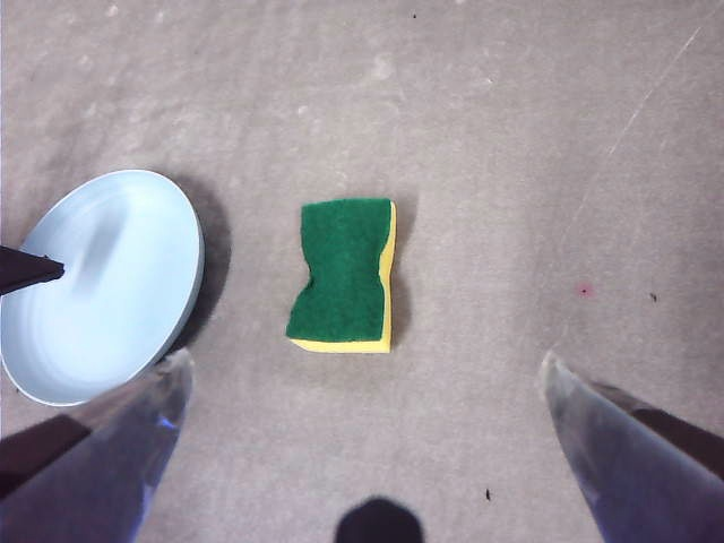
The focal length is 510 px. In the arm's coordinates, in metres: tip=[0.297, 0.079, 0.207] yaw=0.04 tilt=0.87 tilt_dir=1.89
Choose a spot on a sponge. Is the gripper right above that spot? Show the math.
Sponge: at (343, 275)
Going straight down, the gripper lands at: (467, 454)
Error right in the picture ≈ -0.068 m
Error up in the picture ≈ 0.107 m
Picture right, in the arm's axes = (cos(yaw), sin(yaw)) = (cos(0.04), sin(0.04)) = (0.999, 0.040)
Picture up, in the arm's axes = (-sin(yaw), cos(yaw)) = (-0.040, 0.999)
Move = error right × picture right + error up × picture up = -0.068 × (0.999, 0.040) + 0.107 × (-0.040, 0.999) = (-0.072, 0.104) m
New position = tip + move = (0.297, 0.079) + (-0.072, 0.104) = (0.225, 0.183) m
Distance to move = √((-0.072)² + 0.104²) = 0.126 m
Lined up (within 0.02 m)? 0.126 ≥ 0.02, so no
